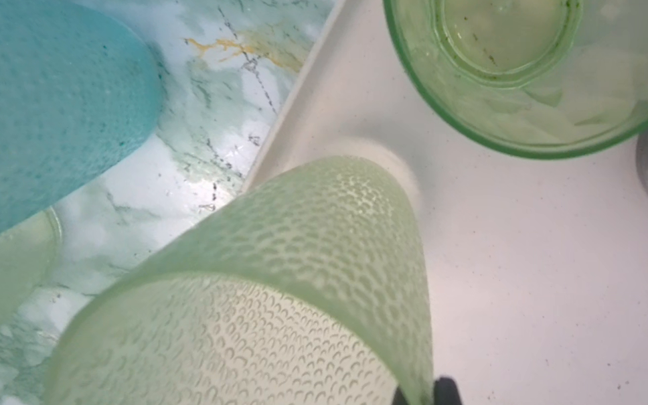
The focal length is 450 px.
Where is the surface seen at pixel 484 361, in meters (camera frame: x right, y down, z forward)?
(0.072, 0.066, 0.197)

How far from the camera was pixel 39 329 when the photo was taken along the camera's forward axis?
24.5 cm

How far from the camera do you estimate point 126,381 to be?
0.118 m

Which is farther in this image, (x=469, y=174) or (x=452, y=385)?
(x=469, y=174)

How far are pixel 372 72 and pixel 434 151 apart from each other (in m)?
0.038

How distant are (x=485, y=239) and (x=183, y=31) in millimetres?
145

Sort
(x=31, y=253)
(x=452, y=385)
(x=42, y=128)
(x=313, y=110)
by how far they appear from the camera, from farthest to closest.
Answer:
(x=31, y=253) > (x=313, y=110) > (x=42, y=128) > (x=452, y=385)

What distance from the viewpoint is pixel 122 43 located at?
0.176 metres

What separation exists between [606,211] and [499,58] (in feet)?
0.242

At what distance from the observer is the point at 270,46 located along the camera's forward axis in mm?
181

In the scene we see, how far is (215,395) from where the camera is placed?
13.4cm

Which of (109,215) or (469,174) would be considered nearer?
(469,174)

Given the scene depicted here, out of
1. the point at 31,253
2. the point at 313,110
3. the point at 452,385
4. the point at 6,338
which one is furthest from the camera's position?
the point at 6,338

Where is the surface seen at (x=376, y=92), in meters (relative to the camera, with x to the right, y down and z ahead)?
(0.022, -0.041, 0.173)

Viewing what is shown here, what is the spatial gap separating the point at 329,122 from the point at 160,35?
7.5cm

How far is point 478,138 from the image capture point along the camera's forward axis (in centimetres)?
9.4

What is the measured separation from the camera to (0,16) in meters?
0.128

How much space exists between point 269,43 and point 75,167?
76mm

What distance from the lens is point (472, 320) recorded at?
19.2 cm

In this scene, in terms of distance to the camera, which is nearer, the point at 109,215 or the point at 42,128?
the point at 42,128

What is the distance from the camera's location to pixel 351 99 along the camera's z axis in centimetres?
17.6

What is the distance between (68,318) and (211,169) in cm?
9.9

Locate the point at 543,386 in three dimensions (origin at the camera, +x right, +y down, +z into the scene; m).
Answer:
(0.098, 0.077, 0.194)
